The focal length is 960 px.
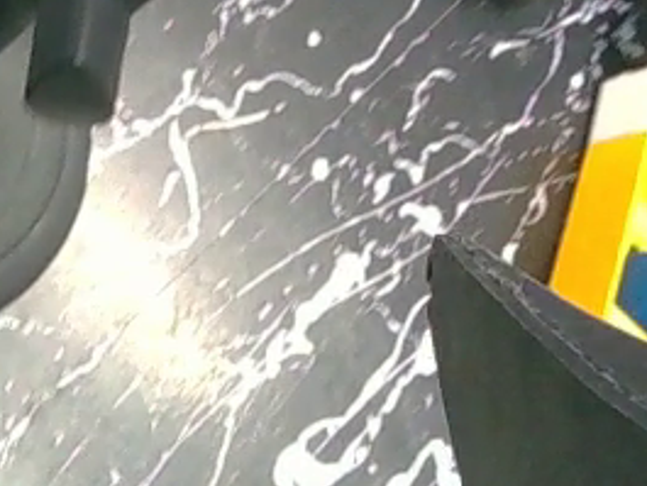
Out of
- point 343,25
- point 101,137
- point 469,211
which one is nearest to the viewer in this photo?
point 101,137

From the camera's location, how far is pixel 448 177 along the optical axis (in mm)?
385

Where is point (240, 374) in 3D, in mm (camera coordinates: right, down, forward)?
(-27, 41, 306)

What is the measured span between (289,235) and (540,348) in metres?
0.22

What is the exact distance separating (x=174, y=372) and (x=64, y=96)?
0.608 ft

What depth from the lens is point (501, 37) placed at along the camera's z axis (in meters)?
0.42

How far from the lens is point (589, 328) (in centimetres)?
11.1

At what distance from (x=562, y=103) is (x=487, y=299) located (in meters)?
0.34

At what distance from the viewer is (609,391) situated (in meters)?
0.09

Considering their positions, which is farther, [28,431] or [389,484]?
[389,484]

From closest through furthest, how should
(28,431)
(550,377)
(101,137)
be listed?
(550,377), (28,431), (101,137)

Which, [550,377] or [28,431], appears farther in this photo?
[28,431]

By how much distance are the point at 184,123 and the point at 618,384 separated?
228 mm

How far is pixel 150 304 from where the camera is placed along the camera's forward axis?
287 mm

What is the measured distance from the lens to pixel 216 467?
29.5cm

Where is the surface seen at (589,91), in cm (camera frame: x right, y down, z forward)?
(12.4, -7.2, 46.3)

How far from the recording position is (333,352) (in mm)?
332

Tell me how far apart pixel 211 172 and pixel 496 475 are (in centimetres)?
20.1

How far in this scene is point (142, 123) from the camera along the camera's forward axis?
0.29 meters

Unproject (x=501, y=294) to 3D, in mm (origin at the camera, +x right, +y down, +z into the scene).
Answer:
(21, 6, 122)

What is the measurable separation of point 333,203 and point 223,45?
0.224ft

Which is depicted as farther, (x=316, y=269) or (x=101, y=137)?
(x=316, y=269)

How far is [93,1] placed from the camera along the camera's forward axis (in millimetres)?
113
